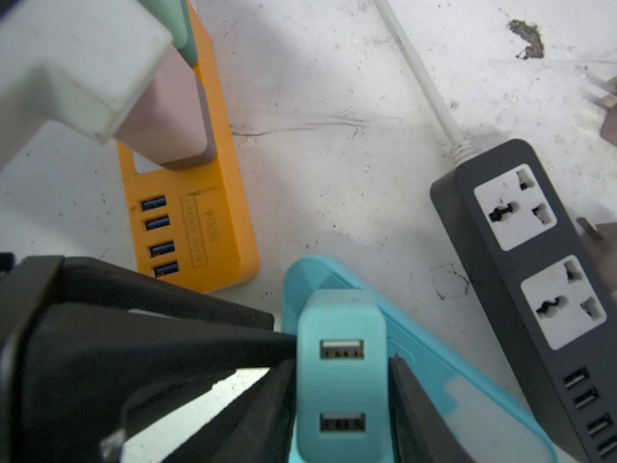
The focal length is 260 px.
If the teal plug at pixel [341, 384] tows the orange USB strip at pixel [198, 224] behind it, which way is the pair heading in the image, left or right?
Right
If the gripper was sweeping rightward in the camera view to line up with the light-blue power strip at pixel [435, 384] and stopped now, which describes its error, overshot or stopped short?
Stopped short
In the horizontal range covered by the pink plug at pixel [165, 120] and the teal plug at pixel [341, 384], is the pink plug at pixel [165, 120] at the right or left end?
Left
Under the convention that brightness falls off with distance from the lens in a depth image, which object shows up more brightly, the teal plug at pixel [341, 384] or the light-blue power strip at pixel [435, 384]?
The teal plug
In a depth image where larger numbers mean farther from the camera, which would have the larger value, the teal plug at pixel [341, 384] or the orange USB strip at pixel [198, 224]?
The orange USB strip
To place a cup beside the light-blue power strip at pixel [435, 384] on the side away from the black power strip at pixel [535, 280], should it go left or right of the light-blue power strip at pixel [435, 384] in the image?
Left
